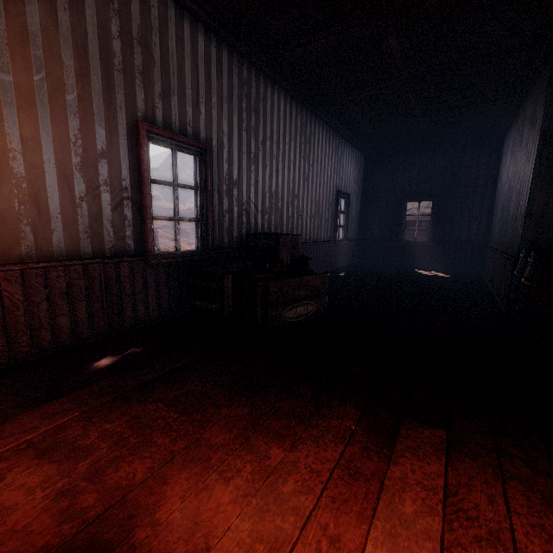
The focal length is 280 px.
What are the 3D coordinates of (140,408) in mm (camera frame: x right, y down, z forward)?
(-911, 882, 1851)

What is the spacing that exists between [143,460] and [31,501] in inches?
17.5

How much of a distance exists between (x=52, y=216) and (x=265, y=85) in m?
4.01

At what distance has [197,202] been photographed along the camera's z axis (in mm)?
3893

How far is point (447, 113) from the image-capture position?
654cm

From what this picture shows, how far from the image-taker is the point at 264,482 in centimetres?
134

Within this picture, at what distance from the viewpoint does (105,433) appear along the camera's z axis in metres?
1.62

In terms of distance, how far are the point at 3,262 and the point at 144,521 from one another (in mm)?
2300

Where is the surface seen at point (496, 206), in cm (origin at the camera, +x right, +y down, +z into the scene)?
(581, -184, 730)

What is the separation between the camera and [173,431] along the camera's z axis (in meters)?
1.65

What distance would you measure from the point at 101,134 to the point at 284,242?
251cm

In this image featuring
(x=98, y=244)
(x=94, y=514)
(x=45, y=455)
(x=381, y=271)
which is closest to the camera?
(x=94, y=514)

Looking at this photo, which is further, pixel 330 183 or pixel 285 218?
pixel 330 183

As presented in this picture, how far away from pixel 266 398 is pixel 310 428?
15.8 inches

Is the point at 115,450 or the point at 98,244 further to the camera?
the point at 98,244

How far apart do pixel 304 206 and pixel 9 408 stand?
5.80 meters

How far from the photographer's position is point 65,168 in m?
2.52

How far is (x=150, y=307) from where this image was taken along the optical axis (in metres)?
3.37

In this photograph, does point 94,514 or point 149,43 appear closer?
point 94,514

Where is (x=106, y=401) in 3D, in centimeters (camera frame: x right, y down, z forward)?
(-117, 86, 191)

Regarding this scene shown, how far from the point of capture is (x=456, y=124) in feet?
23.7

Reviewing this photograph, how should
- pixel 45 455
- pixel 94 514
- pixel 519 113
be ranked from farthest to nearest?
pixel 519 113 → pixel 45 455 → pixel 94 514

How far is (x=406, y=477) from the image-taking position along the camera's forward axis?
1359 mm
